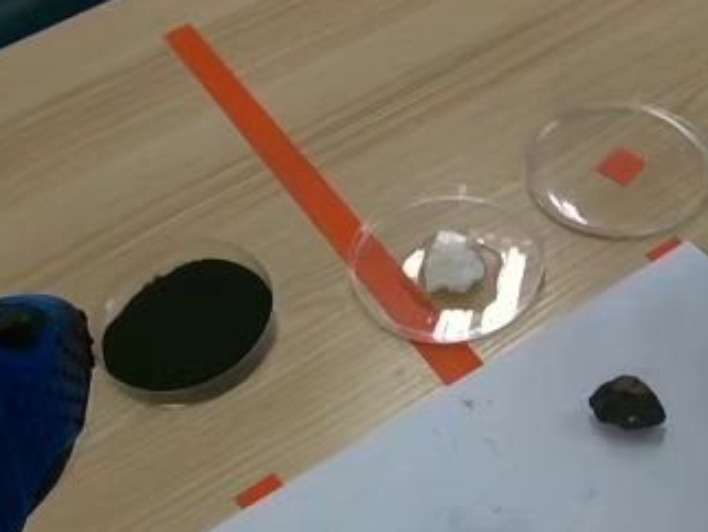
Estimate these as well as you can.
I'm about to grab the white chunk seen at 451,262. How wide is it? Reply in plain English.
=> The white chunk seen at 451,262 is roughly 2.6 centimeters across.
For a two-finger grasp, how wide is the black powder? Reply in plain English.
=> Measured across, the black powder comes to 7.9 centimeters.
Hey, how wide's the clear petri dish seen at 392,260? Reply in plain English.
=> Side to side, the width of the clear petri dish seen at 392,260 is about 9.3 centimeters.
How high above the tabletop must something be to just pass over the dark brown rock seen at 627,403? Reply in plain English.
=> Measured up from the tabletop, the highest point of the dark brown rock seen at 627,403 is at 2.1 centimeters.
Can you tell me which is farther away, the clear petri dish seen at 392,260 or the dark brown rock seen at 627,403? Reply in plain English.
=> In terms of distance to the camera, between the clear petri dish seen at 392,260 and the dark brown rock seen at 627,403 the larger belongs to the clear petri dish.
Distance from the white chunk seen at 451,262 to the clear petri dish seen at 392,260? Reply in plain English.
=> From the clear petri dish seen at 392,260 to the white chunk seen at 451,262 it is 3.5 centimeters.
